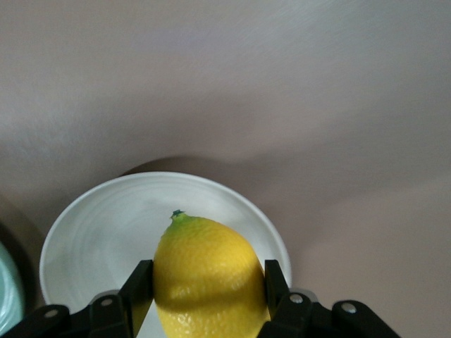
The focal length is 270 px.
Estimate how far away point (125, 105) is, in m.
0.203
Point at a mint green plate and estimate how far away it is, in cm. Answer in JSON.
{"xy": [11, 290], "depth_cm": 22.9}
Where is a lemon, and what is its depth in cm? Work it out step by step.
Location: (208, 278)
Endpoints: (153, 274), (263, 274)
Size in the image = 263 - 153 = 110 px
Actual size ≈ 5.7 cm
Depth = focal length · actual size / size in the image = 270 · 5.7 / 110 = 14.0 cm
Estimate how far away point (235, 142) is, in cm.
21.4
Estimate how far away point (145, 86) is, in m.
0.199
